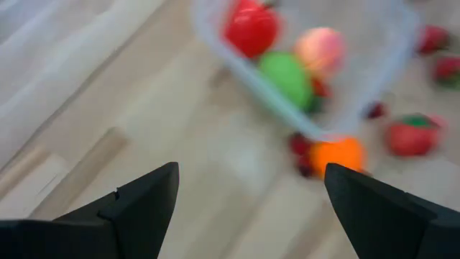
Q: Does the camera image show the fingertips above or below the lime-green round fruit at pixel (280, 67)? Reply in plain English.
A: The fingertips appear below the lime-green round fruit at pixel (280, 67) in the camera image.
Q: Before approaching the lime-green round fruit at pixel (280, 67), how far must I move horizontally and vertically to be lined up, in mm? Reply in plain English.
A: 35 millimeters to the right and 38 millimeters up.
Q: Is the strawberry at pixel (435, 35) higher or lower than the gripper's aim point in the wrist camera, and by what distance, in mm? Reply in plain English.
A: About 70 millimeters up.
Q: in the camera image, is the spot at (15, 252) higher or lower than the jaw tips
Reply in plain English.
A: In the camera image, the spot at (15, 252) appears lower than the jaw tips.
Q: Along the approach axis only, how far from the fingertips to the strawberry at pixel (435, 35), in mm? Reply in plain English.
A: Roughly 211 millimeters.
